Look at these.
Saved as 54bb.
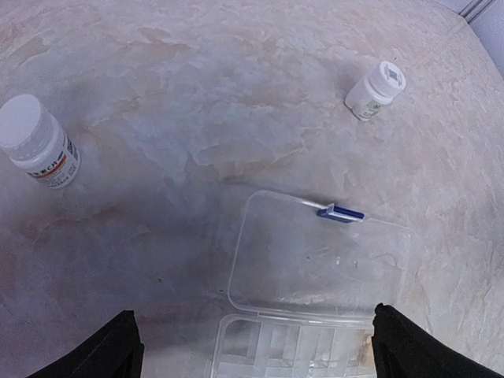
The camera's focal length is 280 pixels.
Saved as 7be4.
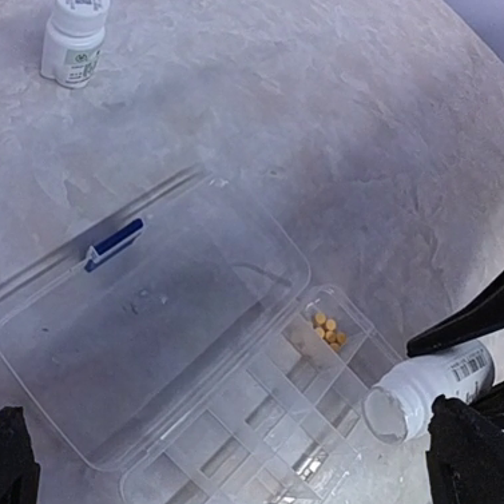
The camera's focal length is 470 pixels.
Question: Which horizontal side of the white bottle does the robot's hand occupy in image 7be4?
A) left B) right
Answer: B

